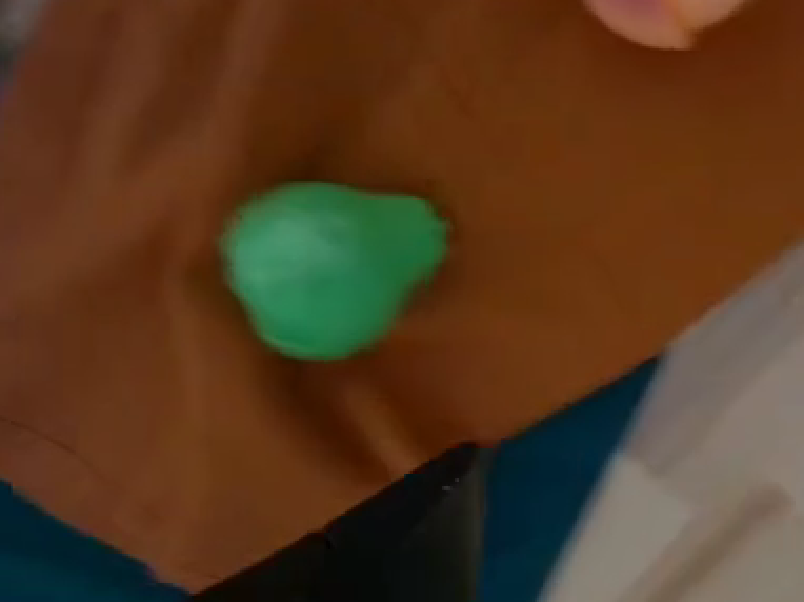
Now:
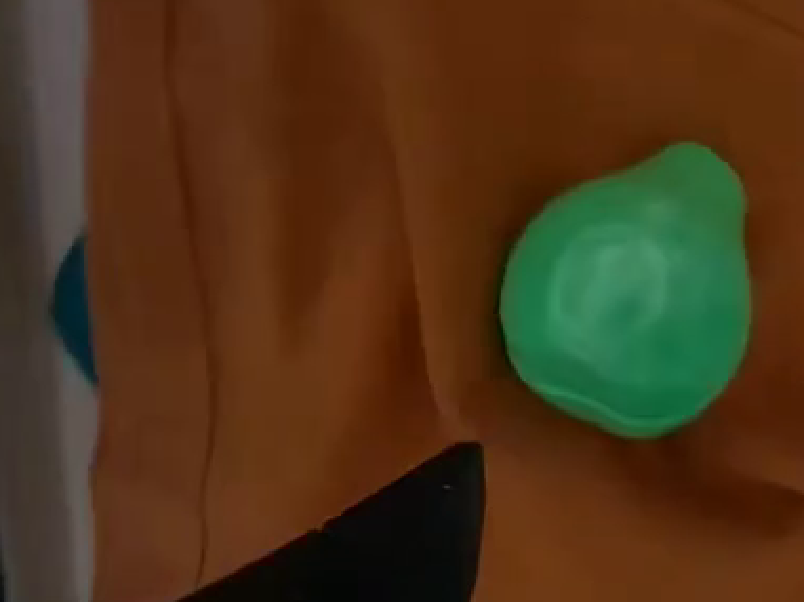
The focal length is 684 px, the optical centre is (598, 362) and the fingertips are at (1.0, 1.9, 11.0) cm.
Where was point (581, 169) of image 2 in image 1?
[341, 174]
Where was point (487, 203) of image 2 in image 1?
[265, 163]
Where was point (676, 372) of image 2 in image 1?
[311, 323]
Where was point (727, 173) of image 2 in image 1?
[433, 229]
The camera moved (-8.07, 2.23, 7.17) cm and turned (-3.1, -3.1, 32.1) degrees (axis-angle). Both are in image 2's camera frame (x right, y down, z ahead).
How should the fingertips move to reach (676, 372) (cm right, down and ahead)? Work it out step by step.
In image 1: (311, 323)
Lens distortion: small
Without the rotation = (311, 323) rotated by (3.1, 3.1, -32.1) degrees = (365, 434)
Shift in x = 365 - 676 = -311 px
Pixels from centre = 365 - 598 = -233 px
Depth = (focal length × move right - pixels from centre × move ahead) / shift = (684 × (-8.07) - (-233) × 7.17) / (-311) = (-5519.88 - (-1670.61)) / (-311) = -3849.27 / (-311) = 12.4 cm
Right of the camera = (x - centre x) × depth / focal length = (676 - 598) × 12.4 / 684 = 1.4 cm
Down from the camera = (y - centre y) × depth / focal length = (372 - 362) × 12.4 / 684 = 0.2 cm
Offset = (right, down, depth) - fingertips = (1.4, 0.2, 12.4) - (1.0, 1.9, 11.0) = (0.4, -1.7, 1.4) cm
Between the fingers? no
